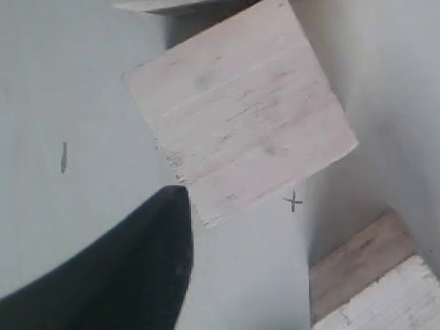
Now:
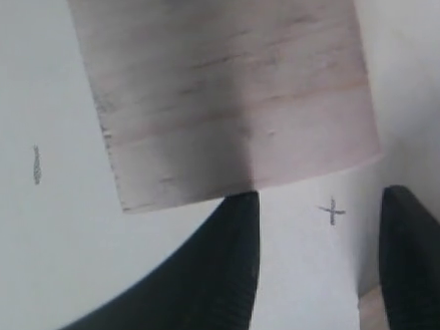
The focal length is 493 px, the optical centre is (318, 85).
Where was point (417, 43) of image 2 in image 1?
[360, 79]
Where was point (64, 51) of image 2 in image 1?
[95, 71]
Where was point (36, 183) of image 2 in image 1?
[63, 170]
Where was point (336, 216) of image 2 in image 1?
[295, 204]
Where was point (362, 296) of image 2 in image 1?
[312, 266]
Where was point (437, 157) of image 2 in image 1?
[371, 163]
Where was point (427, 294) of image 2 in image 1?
on the gripper
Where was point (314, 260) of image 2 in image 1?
[276, 238]
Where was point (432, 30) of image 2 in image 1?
[371, 70]
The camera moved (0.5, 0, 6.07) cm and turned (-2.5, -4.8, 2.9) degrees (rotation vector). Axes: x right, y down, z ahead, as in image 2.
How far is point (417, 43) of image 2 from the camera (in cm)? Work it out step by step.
Same point in image 1: (360, 79)
Lens distortion: small
Without the rotation = (360, 79) rotated by (2.5, 4.8, -2.9) degrees = (401, 54)
Shift in x = 401 - 417 = -16 px
Pixels from centre = 401 - 318 = 83 px
Depth = (focal length * move right - pixels from centre * move ahead) / shift = (493 * 0.5 - 83 * 6.07) / (-16) = (246.5 - 503.81) / (-16) = -257.31 / (-16) = 16.1 cm
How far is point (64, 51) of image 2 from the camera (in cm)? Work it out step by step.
Same point in image 1: (95, 71)
Lens distortion: small
Without the rotation = (95, 71) rotated by (2.5, 4.8, -2.9) degrees = (142, 60)
Shift in x = 142 - 64 = 78 px
Pixels from centre = 142 - 318 = -176 px
Depth = (focal length * move right - pixels from centre * move ahead) / shift = (493 * 0.5 - (-176) * 6.07) / 78 = (246.5 - (-1068.32)) / 78 = 1314.82 / 78 = 16.9 cm
